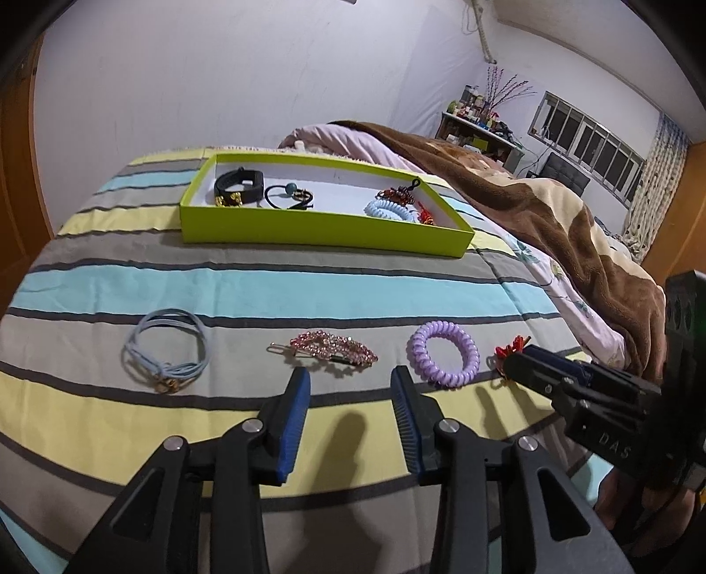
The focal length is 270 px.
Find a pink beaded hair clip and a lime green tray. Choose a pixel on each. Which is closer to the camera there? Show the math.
Pink beaded hair clip: at (331, 348), depth ≈ 15.8 cm
Lime green tray: at (309, 230), depth ≈ 21.1 cm
Compare the depths: 15.8 < 21.1
Closer to the camera: pink beaded hair clip
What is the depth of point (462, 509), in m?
0.044
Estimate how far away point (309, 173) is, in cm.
31.5
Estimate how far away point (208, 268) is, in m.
0.177
